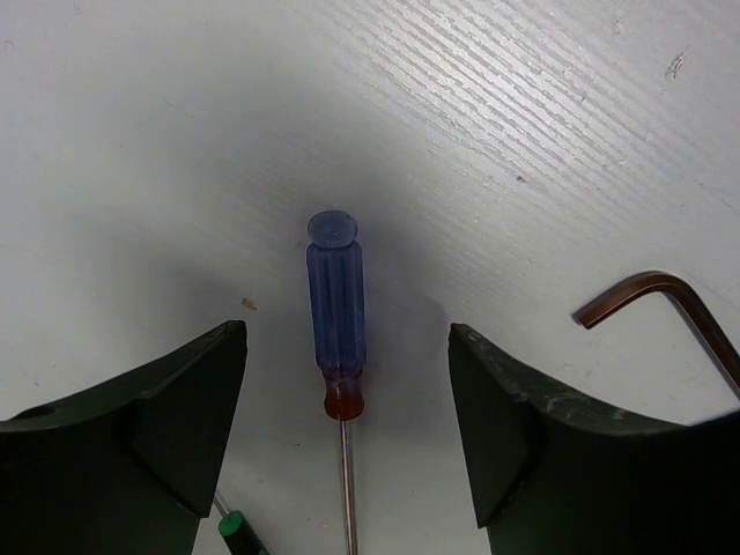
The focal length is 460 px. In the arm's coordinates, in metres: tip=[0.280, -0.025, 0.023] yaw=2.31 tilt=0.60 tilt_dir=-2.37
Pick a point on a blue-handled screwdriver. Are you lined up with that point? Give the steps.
Blue-handled screwdriver: at (335, 253)
Going straight down, the gripper lands at: (345, 329)
Gap right in the image ≈ -0.003 m
Gap up in the image ≈ 0.026 m
Image right, in the arm's axes = (cos(yaw), sin(yaw)) = (cos(2.31), sin(2.31)) = (-0.674, 0.739)
Image up, in the arm's axes = (-sin(yaw), cos(yaw)) = (-0.739, -0.674)
Move = gap right * image right + gap up * image up = -0.003 * (-0.674, 0.739) + 0.026 * (-0.739, -0.674) = (-0.017, -0.020) m
New position = tip + move = (0.280, -0.025) + (-0.017, -0.020) = (0.263, -0.045) m
Distance to move = sqrt((-0.017)^2 + (-0.020)^2) = 0.026 m
Lined up (within 0.02 m)? 0.026 >= 0.02, so no
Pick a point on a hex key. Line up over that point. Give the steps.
Hex key: at (649, 282)
Going straight down, the gripper lands at: (345, 329)
Gap right in the image ≈ 0.101 m
Gap up in the image ≈ 0.015 m
Image right, in the arm's axes = (cos(yaw), sin(yaw)) = (cos(2.31), sin(2.31)) = (-0.674, 0.739)
Image up, in the arm's axes = (-sin(yaw), cos(yaw)) = (-0.739, -0.674)
Move = gap right * image right + gap up * image up = 0.101 * (-0.674, 0.739) + 0.015 * (-0.739, -0.674) = (-0.079, 0.065) m
New position = tip + move = (0.280, -0.025) + (-0.079, 0.065) = (0.201, 0.040) m
Distance to move = sqrt((-0.079)^2 + 0.065^2) = 0.102 m
Lined up before the move (within 0.02 m)? 0.102 >= 0.02, so no
